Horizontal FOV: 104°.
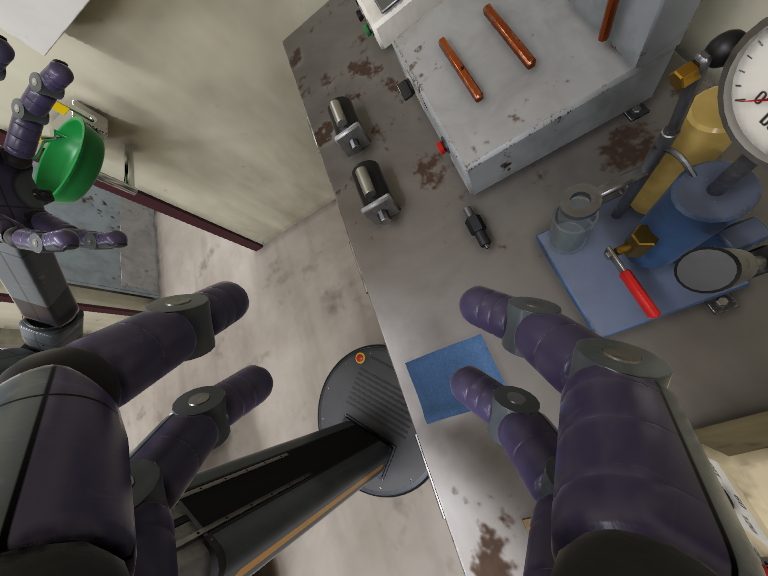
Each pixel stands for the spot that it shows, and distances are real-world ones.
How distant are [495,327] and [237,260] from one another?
92.65 inches

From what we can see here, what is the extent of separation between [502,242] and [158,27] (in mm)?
1249

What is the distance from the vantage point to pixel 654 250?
40.8 cm

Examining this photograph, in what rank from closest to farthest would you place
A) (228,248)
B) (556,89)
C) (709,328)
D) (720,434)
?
(720,434), (709,328), (556,89), (228,248)

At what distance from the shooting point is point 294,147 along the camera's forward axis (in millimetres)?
1504

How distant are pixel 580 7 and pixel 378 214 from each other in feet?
1.586

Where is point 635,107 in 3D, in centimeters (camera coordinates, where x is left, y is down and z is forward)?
(-44.1, -31.6, 53.1)

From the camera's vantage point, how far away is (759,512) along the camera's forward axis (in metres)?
0.304

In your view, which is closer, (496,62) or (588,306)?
(588,306)

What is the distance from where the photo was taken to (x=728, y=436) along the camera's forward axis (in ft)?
1.196

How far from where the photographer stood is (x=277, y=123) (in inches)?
53.73

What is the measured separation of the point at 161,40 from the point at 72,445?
142.2 cm

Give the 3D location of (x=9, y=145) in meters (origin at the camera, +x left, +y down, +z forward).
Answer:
(0.421, -0.160, 0.341)

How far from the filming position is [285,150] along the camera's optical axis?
150.3 centimetres

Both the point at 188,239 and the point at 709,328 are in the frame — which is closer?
the point at 709,328

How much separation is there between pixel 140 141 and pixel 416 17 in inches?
46.56

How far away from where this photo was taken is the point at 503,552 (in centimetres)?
48.2

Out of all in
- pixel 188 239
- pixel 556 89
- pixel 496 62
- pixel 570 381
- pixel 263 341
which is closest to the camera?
pixel 570 381

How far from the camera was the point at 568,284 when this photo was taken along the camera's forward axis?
0.506 m

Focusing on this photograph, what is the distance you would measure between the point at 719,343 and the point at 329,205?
1.830 metres

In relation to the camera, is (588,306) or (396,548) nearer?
(588,306)

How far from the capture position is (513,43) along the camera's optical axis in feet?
1.764

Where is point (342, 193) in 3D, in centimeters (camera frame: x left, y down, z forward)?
(10.6, -24.2, 77.5)
